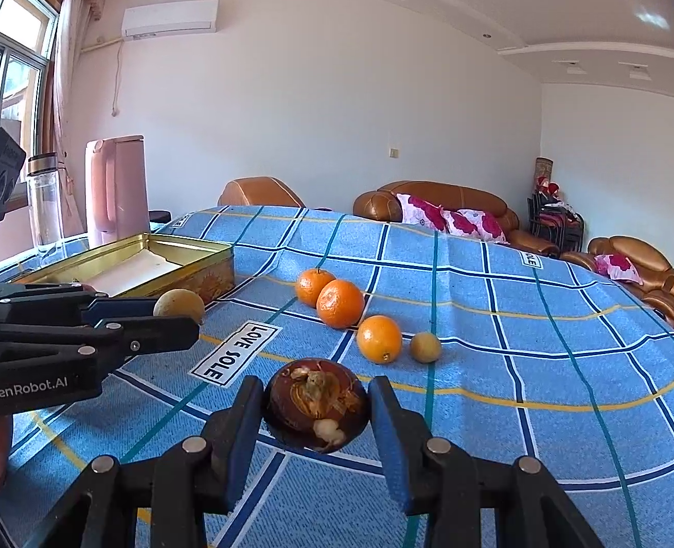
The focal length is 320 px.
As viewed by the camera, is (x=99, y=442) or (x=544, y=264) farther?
(x=544, y=264)

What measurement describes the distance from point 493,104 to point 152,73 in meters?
3.637

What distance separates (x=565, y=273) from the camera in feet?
1.283

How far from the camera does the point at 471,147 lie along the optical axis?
320.0cm

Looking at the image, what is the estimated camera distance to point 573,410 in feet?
0.598

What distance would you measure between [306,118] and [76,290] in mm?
2732

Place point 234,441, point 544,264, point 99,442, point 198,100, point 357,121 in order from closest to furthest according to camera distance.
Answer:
point 234,441 → point 99,442 → point 544,264 → point 198,100 → point 357,121

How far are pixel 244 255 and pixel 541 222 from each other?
394.6 centimetres

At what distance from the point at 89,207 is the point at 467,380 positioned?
2.133ft

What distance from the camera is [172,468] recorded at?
0.057m

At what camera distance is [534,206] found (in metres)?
3.401

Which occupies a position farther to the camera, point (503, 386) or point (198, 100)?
point (198, 100)

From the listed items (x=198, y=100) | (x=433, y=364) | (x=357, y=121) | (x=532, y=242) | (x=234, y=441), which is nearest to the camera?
(x=234, y=441)

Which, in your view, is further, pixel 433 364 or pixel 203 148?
pixel 203 148

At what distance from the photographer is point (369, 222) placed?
488 mm

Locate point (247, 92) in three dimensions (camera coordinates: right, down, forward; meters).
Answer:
(-0.708, -1.528, 2.247)

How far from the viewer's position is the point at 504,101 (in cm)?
317.7

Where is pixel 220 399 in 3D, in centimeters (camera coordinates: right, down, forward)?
(-7.7, 8.3, 18.9)

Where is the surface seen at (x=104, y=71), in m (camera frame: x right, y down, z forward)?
(-1.844, -1.757, 1.661)

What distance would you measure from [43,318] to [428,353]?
27.1cm

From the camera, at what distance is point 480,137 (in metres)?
3.206

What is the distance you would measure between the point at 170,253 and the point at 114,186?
0.647ft

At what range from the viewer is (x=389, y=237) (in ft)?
1.507
